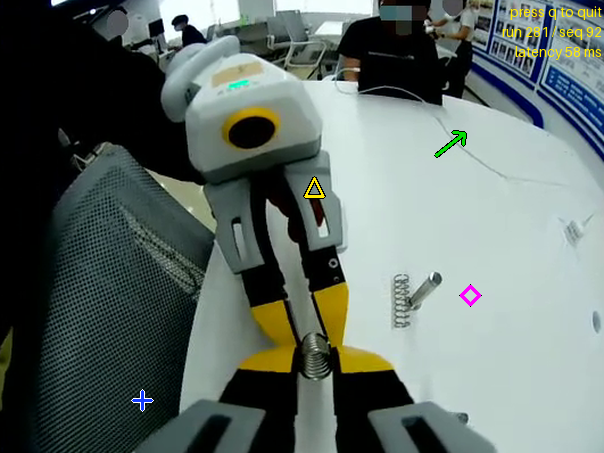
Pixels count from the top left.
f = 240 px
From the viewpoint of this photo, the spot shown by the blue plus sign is 15.3 centimeters away.
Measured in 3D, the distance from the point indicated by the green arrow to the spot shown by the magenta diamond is 38.3 centimeters.
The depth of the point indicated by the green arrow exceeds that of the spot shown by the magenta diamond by 20.1 centimeters.
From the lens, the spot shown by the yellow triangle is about 14.6 centimeters away.
